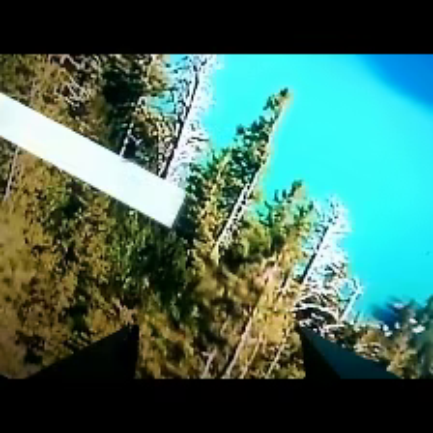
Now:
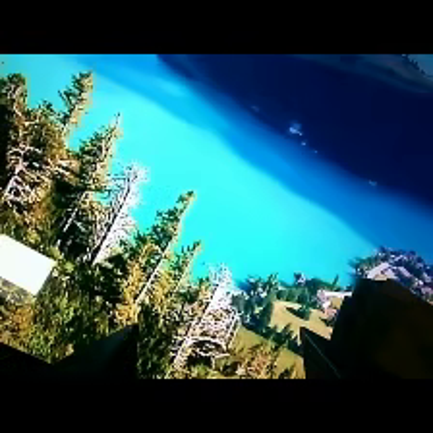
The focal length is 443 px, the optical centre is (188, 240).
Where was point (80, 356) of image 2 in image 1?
on the gripper
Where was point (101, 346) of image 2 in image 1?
on the gripper
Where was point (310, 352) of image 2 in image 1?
on the gripper
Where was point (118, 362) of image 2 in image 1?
on the gripper
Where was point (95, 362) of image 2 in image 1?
on the gripper
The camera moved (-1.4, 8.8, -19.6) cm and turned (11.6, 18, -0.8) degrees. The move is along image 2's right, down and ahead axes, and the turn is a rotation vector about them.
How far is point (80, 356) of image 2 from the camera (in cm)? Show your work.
Same point in image 1: it moves with the camera, so can't triangulate
Estimated depth: about 15.4 cm
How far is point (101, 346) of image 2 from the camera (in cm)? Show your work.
Same point in image 1: it moves with the camera, so can't triangulate
Estimated depth: about 16.4 cm
